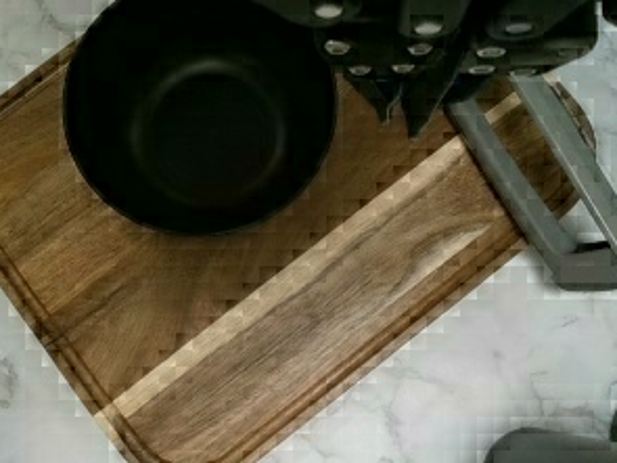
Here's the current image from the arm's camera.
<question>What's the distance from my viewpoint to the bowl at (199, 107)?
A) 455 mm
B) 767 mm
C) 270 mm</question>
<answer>A) 455 mm</answer>
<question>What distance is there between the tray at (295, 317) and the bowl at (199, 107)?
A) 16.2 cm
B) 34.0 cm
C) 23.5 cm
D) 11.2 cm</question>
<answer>A) 16.2 cm</answer>
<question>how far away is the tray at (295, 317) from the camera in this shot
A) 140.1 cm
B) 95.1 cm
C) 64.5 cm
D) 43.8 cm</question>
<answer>D) 43.8 cm</answer>
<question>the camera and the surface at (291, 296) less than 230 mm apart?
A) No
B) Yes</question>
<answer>A) No</answer>
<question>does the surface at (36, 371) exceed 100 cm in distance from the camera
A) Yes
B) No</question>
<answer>B) No</answer>
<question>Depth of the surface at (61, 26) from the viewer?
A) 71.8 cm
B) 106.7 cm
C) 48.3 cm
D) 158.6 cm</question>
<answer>C) 48.3 cm</answer>
